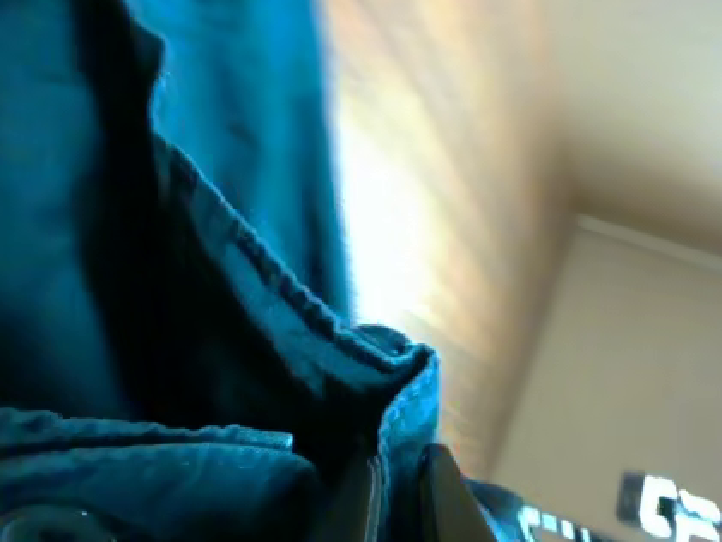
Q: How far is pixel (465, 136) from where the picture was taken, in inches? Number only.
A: 21.8
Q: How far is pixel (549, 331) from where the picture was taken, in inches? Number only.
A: 42.6
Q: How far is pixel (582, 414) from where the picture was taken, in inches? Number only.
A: 40.1
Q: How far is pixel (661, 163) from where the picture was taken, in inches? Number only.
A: 31.9
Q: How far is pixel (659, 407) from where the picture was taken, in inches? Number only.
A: 38.2
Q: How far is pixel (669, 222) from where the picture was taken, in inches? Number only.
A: 38.5
